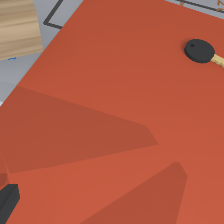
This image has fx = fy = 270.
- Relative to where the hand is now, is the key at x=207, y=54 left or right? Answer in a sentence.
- It's right for the key at x=207, y=54.
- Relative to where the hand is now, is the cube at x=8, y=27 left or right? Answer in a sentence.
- It's left for the cube at x=8, y=27.
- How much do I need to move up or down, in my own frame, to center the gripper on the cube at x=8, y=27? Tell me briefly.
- Roughly 2.9 inches up.
